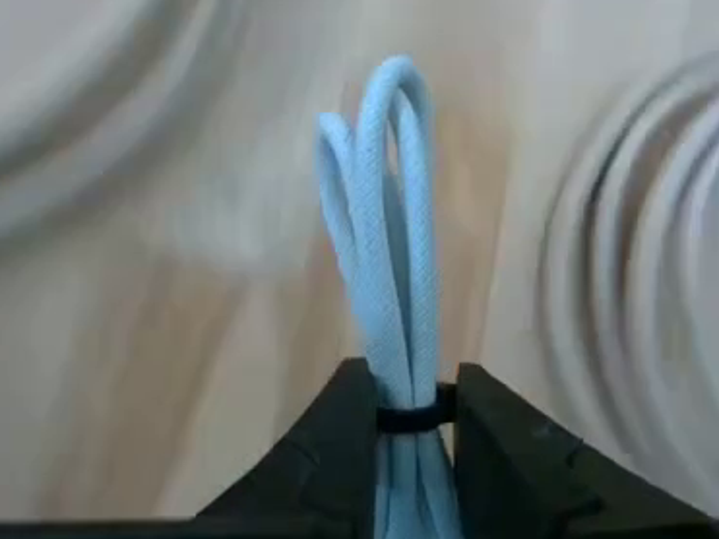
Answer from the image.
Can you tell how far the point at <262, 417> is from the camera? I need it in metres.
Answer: Roughly 0.14 m
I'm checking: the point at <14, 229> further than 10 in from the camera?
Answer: No
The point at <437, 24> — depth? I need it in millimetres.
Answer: Roughly 172 mm
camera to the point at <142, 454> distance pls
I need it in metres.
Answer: Roughly 0.13 m
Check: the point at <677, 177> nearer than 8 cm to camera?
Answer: No
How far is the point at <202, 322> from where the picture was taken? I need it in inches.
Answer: Roughly 6 in
